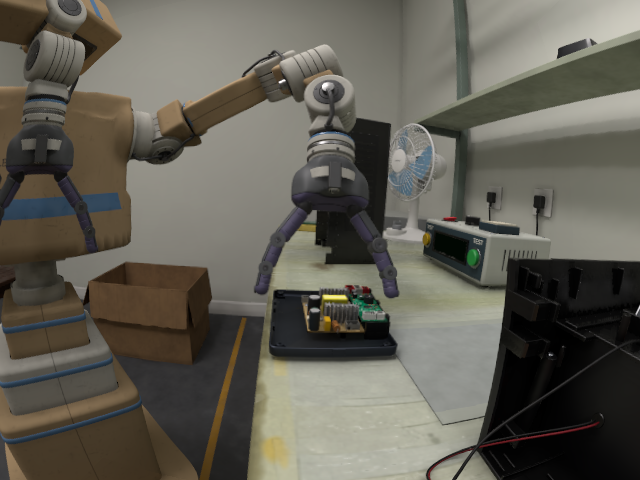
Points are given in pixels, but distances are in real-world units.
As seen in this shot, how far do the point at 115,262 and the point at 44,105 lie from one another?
2.15 m

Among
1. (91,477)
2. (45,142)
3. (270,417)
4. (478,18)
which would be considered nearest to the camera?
(270,417)

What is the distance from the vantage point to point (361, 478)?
142mm

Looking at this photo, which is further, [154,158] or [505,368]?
[154,158]

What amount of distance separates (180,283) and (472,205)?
1644mm

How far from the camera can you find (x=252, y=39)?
187.8cm

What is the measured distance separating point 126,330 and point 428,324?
5.118 feet

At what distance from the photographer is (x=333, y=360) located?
276mm

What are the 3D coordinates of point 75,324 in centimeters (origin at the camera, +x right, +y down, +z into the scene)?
(-47.2, 16.3, 48.1)

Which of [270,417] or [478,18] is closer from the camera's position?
[270,417]

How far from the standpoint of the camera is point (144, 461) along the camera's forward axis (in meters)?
0.54

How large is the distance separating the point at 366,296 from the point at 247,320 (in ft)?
6.19

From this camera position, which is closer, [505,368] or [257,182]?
[505,368]

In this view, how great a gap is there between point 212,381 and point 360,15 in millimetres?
2487

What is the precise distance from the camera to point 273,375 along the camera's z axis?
0.801 feet

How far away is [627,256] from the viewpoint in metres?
0.50

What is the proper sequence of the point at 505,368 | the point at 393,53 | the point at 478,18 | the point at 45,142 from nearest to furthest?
the point at 505,368
the point at 45,142
the point at 478,18
the point at 393,53

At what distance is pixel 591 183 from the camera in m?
0.62

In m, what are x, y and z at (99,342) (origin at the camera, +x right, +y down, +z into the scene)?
(-0.447, 0.208, 0.522)

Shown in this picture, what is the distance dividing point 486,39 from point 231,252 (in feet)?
6.27

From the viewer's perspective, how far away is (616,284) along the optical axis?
16.8 cm

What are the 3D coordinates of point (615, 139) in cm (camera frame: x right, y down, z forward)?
(72.0, -24.5, 52.1)

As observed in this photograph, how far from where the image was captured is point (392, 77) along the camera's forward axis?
2.02 m
